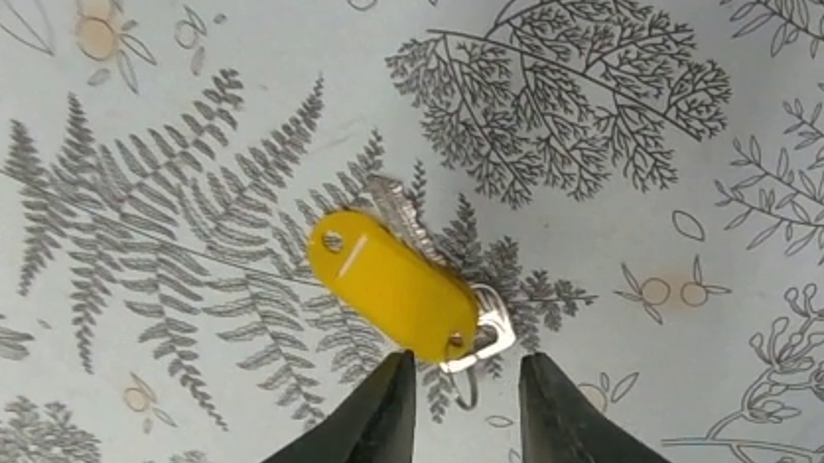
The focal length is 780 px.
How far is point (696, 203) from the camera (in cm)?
17.6
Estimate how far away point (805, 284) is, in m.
0.18
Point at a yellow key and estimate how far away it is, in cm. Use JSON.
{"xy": [411, 300], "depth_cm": 19.1}
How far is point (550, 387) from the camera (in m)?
0.12
